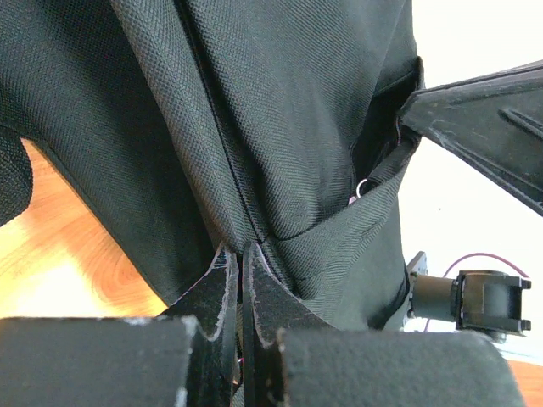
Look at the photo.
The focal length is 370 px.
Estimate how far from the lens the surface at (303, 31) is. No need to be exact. ~14 cm
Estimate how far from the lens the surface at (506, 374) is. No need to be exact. ~3 cm
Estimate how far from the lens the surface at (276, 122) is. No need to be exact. ~13 cm
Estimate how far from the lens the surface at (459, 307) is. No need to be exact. ~50 cm
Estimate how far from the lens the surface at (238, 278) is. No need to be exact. ~11 cm
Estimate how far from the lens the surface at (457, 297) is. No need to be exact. ~50 cm
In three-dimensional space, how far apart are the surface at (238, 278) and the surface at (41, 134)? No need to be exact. ~10 cm
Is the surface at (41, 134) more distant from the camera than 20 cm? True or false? False
